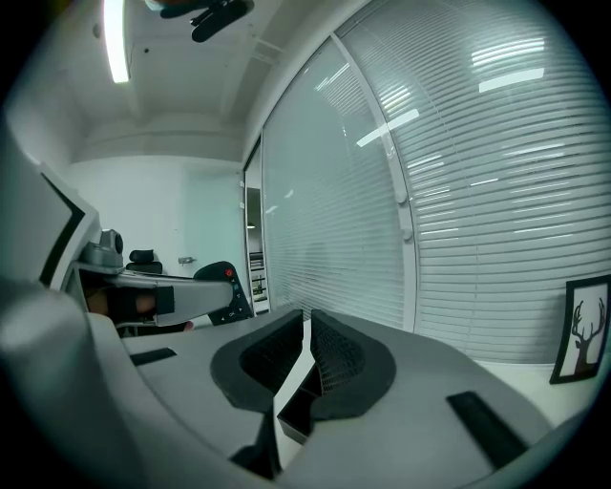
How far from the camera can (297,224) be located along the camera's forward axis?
31.55 inches

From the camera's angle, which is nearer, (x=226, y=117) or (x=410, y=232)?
(x=410, y=232)

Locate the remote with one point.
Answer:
(236, 301)

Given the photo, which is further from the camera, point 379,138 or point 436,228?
point 379,138

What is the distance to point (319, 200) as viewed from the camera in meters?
0.641

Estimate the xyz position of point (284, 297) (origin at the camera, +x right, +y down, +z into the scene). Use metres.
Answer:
(-0.160, 0.402, 0.987)

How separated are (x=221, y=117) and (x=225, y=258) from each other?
2366 millimetres

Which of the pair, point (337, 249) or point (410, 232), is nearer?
point (410, 232)

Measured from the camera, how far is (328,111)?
0.537 m

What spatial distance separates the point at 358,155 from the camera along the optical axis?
0.456 metres

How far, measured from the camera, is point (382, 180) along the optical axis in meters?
0.399

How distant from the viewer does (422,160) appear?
0.969ft

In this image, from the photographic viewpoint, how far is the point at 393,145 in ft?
1.127

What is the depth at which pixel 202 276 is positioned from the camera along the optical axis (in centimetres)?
12.7

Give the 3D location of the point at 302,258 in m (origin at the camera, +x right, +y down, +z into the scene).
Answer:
(-0.028, 0.092, 0.781)

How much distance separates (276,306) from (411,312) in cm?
101.9

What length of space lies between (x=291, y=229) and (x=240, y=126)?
2.542 metres

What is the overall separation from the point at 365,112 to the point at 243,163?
198.6cm
